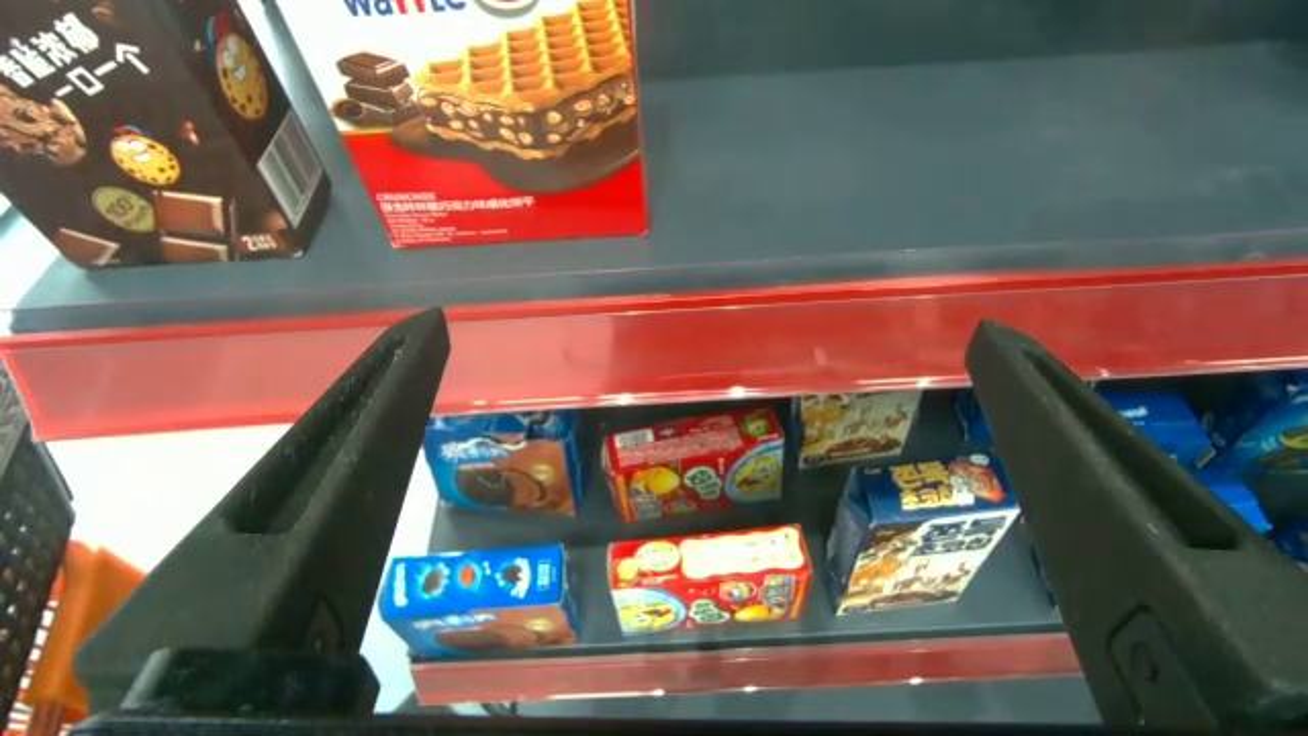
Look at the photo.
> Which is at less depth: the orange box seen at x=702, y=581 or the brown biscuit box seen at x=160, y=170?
brown biscuit box
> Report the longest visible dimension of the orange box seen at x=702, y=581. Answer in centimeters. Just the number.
14.5
